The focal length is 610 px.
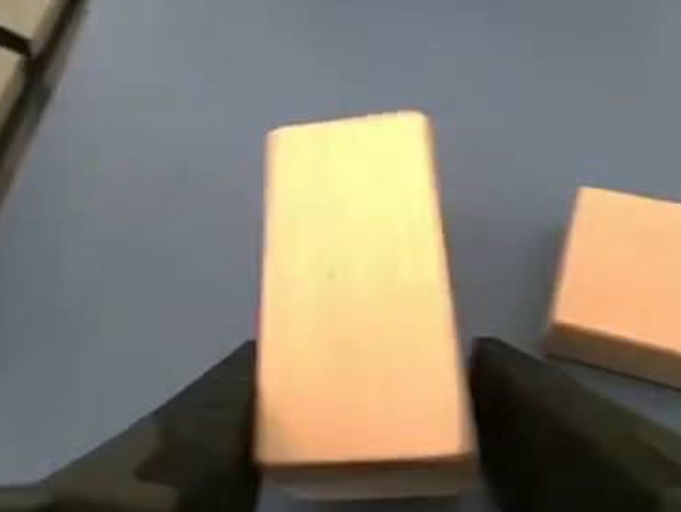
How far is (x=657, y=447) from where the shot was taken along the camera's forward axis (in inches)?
2.64

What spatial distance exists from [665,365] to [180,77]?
0.440 feet

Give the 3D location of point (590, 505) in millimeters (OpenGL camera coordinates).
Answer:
(29, -29, -70)

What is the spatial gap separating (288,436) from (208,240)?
0.07 metres

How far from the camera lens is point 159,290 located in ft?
0.42

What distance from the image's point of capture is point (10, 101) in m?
0.17

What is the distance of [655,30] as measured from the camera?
0.15 meters

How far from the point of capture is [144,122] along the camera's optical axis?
0.16 meters

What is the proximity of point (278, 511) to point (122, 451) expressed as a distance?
0.157 feet

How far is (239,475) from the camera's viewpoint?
76 mm

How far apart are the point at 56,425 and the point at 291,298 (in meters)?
0.06

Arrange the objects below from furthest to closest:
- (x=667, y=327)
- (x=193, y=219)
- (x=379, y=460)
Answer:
(x=193, y=219) → (x=667, y=327) → (x=379, y=460)

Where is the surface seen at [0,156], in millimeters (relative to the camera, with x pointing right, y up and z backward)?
(-93, 27, -159)

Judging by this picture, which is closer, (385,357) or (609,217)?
(385,357)

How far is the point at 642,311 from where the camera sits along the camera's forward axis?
0.325ft

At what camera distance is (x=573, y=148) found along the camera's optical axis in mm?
134

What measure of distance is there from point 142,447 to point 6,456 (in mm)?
70

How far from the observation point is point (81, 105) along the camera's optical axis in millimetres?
164

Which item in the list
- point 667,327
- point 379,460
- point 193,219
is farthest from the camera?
point 193,219

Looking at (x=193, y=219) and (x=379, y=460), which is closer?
(x=379, y=460)

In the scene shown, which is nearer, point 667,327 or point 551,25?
point 667,327

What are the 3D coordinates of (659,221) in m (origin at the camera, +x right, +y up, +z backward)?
(0.054, 0.006, -0.105)

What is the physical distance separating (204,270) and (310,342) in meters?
0.05
